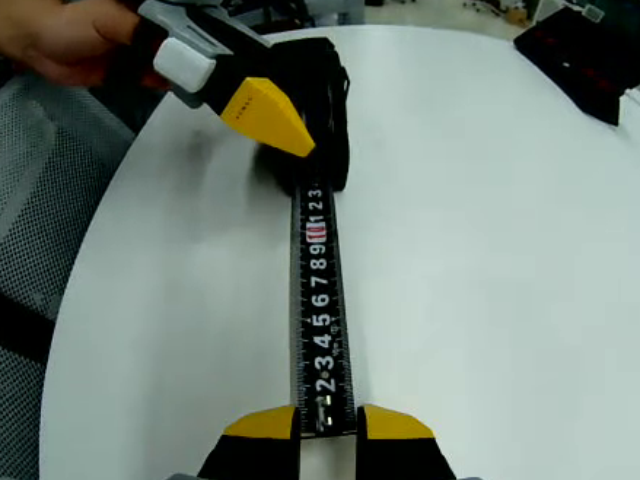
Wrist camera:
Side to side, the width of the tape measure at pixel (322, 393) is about 21 millimeters.
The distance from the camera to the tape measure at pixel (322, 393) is 111 millimeters.
